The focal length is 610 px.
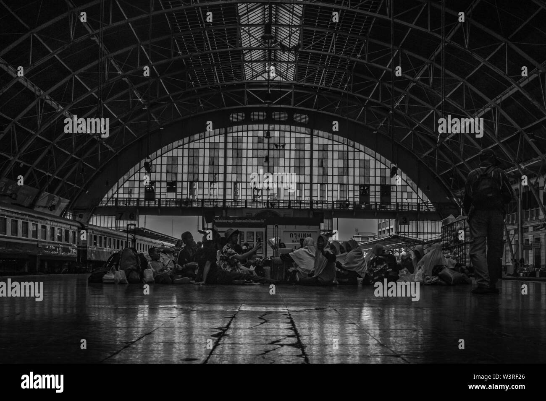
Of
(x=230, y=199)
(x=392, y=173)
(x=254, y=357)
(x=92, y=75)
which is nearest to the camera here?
(x=254, y=357)

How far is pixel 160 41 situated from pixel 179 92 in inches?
203

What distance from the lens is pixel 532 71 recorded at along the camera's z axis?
96.9 feet

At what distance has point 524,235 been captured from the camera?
136ft

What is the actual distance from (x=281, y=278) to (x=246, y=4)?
2143 cm

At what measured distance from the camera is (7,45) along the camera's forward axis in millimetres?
27859

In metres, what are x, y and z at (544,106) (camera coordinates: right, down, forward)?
(13.25, -4.60, 29.69)

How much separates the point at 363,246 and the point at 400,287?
50033 millimetres

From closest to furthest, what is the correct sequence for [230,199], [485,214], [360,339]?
[360,339], [485,214], [230,199]

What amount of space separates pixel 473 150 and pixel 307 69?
13.7 meters

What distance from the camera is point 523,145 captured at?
3659cm

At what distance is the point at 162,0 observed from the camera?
30.4 meters

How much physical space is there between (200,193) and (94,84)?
18371mm

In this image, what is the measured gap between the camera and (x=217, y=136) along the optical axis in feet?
179

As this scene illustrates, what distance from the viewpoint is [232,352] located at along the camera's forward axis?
3.20 meters

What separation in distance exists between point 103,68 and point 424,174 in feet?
98.7

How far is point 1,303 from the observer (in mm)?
7168

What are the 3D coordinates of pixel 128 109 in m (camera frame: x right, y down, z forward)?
(-10.38, -6.53, 43.66)

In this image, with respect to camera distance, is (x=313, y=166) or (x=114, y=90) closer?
(x=114, y=90)

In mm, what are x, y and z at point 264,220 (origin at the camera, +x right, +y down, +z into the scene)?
(-447, 1067, 33219)

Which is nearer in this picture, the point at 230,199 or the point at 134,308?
the point at 134,308

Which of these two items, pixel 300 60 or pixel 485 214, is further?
pixel 300 60

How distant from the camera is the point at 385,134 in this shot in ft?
161
